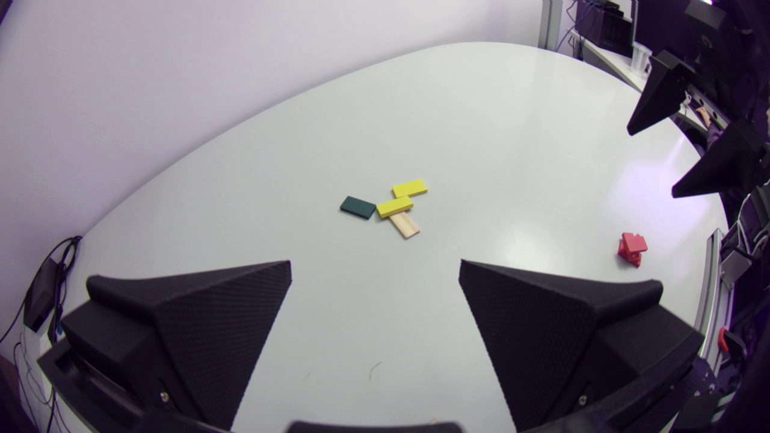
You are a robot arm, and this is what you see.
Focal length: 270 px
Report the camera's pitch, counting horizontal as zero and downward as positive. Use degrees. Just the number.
53

